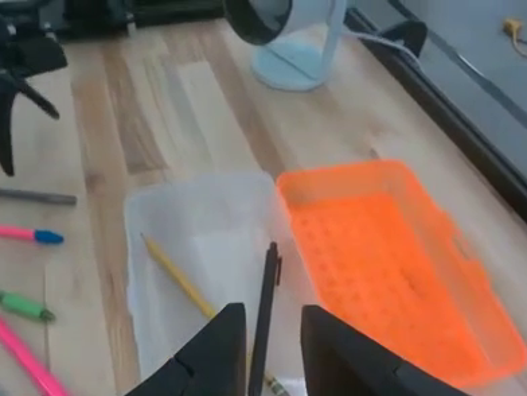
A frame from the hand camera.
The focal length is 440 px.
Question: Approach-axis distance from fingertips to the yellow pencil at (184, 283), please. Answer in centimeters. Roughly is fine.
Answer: 23 centimeters

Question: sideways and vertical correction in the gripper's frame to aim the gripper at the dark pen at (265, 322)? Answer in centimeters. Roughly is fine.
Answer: right: 1 centimeter, then down: 11 centimeters

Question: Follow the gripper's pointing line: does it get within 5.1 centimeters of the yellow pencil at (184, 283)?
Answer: no

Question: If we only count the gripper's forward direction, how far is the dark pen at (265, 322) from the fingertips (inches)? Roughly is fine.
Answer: 8 inches

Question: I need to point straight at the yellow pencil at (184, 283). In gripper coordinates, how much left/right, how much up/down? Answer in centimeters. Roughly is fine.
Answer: left: 5 centimeters, then down: 10 centimeters

